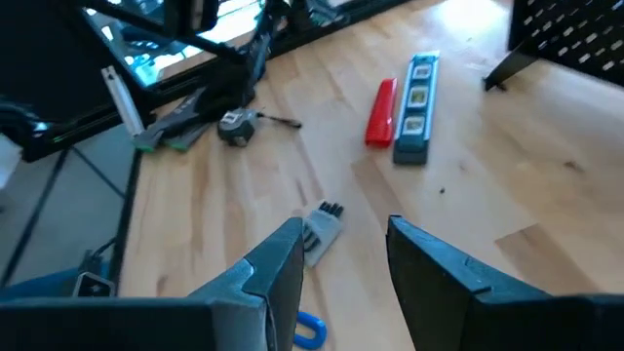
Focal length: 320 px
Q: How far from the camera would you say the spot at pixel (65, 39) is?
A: about 56.1 cm
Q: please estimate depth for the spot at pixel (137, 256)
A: about 40.1 cm
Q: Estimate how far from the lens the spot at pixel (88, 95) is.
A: about 64.1 cm
